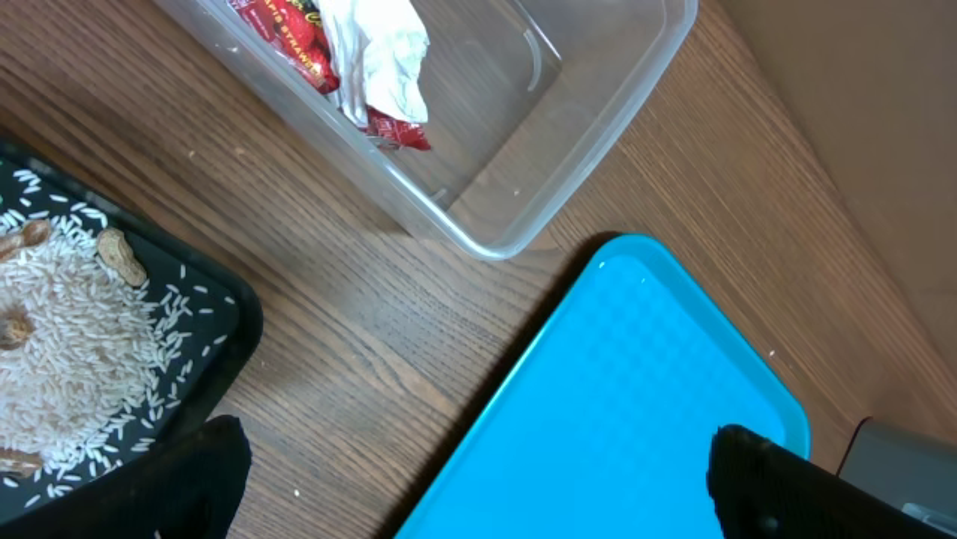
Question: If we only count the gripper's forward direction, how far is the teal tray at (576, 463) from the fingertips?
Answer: roughly 17.4 cm

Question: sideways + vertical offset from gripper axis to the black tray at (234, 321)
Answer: 12.2 cm left / 5.6 cm down

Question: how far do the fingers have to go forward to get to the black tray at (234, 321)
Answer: roughly 13.4 cm

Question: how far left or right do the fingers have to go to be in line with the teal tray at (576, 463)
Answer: 6.7 cm right

